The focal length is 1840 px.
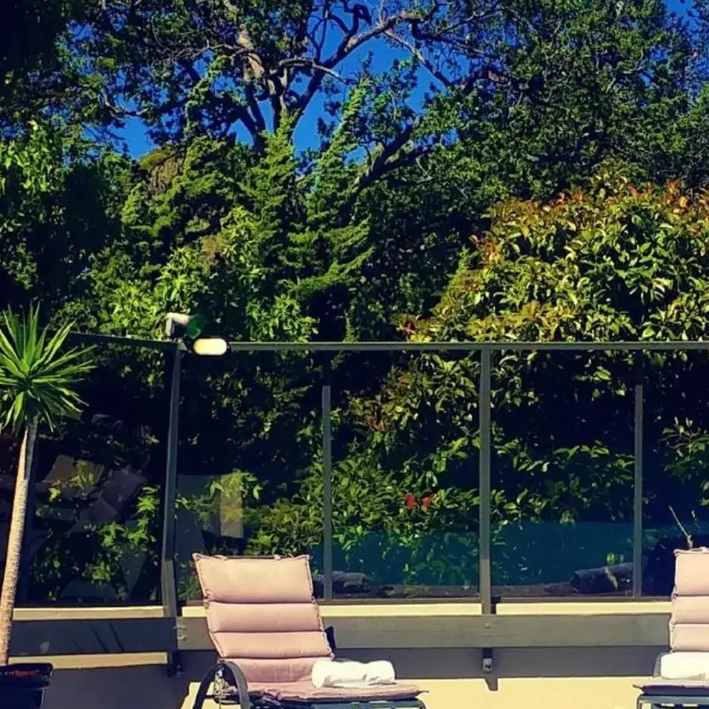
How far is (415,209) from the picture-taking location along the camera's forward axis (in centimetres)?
2249

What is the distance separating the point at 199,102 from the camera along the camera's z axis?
2424 centimetres

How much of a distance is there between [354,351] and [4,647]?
2825 mm

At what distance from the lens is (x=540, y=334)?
13490mm

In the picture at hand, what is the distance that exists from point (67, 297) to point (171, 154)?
9.02m

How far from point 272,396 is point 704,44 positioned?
76.6 ft

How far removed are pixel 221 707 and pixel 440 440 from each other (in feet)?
6.59

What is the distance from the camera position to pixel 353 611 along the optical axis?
1017cm

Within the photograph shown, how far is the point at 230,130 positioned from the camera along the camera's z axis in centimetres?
2542

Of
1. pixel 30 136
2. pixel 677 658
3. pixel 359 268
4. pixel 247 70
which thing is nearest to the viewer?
pixel 677 658

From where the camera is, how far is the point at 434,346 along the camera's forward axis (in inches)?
410

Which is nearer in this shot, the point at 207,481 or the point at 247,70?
the point at 207,481

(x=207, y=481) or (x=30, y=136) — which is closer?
(x=207, y=481)

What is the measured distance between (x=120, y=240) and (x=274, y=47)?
8583 millimetres

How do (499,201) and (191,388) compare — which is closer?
(191,388)

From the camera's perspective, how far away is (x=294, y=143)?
23212 mm

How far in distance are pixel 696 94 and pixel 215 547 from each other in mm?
20202

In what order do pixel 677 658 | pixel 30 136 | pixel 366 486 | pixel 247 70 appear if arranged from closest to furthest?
1. pixel 677 658
2. pixel 366 486
3. pixel 30 136
4. pixel 247 70

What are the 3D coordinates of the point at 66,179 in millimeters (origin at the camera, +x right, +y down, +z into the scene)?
(-2208, -1347, 14272)

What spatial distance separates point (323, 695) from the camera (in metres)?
8.58

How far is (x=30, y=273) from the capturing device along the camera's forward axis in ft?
47.0

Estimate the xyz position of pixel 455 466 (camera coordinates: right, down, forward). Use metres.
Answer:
(0.58, 0.64, 10.55)

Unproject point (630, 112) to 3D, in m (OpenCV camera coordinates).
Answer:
(3.48, -3.05, 23.00)
